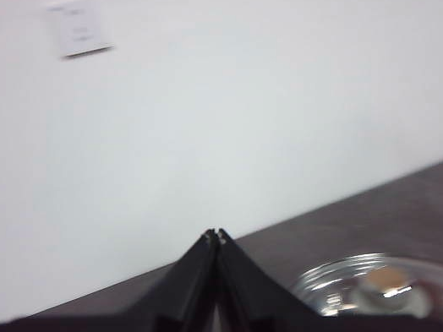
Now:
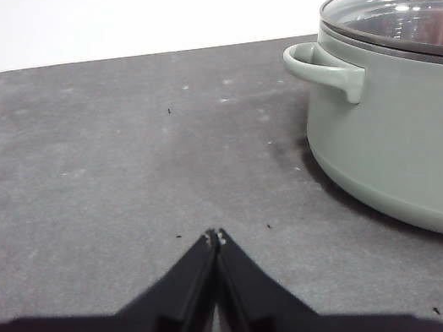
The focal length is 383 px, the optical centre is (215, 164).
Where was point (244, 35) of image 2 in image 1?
hidden
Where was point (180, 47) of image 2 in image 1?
[145, 268]
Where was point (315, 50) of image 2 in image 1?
out of view
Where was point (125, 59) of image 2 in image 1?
[98, 294]
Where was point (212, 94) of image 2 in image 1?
out of view
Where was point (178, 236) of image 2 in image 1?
out of view
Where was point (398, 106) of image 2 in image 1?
out of view
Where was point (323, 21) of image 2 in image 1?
out of view
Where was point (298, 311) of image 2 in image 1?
on the gripper
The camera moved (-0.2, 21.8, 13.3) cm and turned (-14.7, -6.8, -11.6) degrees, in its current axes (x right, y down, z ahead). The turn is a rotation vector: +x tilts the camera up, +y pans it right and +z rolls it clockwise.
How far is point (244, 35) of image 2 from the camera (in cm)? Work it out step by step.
In image 1: hidden, so can't triangulate
Depth ≈ 79.1 cm
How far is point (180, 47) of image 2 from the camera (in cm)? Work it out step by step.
In image 1: (145, 268)
Lens distortion: small
Without the rotation = (145, 268) rotated by (14.7, 6.8, 11.6) degrees = (184, 156)
Parallax in y = 156 − 47 = 109 px
Pixels from centre = 156 − 164 = -8 px
Depth = (focal length × move down − pixels from centre × move ahead) / parallax = (383 × 21.8 − (-8) × 13.3) / 109 = (8349.4 − (-106.4)) / 109 = 8455.8 / 109 = 77.6 cm
